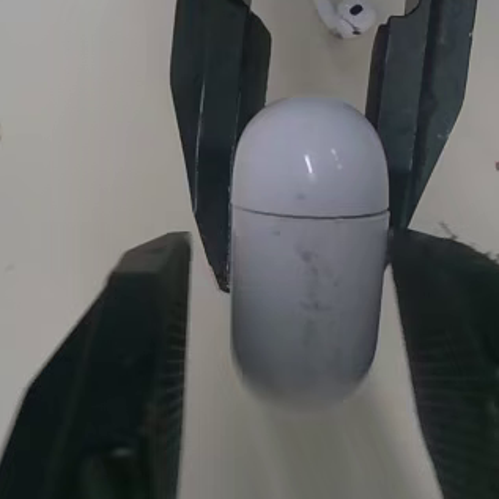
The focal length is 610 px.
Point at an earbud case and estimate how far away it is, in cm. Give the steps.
Position in the image: (310, 309)
Endpoints: (305, 402), (312, 98)
Apparent size = √((312 − 305)² + (402 − 98)²) = 304 px
True size ≈ 4.4 cm
Depth = focal length × true size ÷ apparent size = 610 × 4.4 ÷ 304 = 8.8 cm
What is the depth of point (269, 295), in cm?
8.5
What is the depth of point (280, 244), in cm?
8.3
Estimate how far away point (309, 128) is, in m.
0.09
